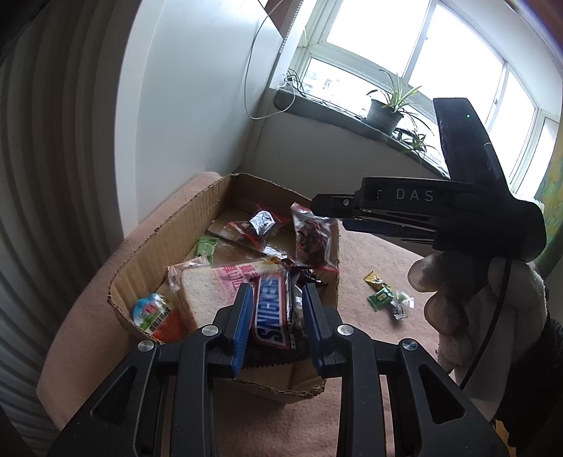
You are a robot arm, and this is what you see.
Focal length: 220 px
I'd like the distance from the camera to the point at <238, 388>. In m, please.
0.15 m
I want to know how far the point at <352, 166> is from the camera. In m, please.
0.76 m
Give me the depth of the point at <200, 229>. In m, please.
0.26 m
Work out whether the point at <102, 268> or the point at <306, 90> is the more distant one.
The point at <306, 90>
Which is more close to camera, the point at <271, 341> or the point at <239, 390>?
The point at <271, 341>
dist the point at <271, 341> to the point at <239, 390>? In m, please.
0.11 m
